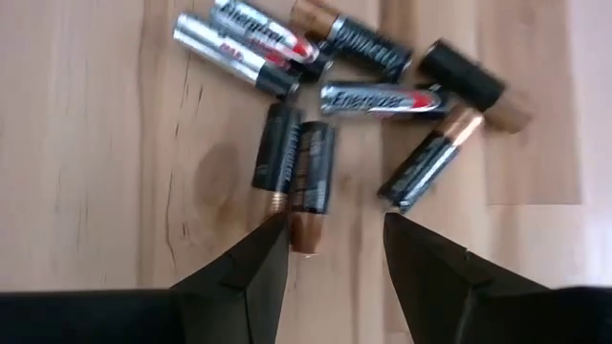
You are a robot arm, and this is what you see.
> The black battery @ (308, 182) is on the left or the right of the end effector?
Left, I think.
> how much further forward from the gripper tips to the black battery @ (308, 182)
0.8 cm along the approach axis.
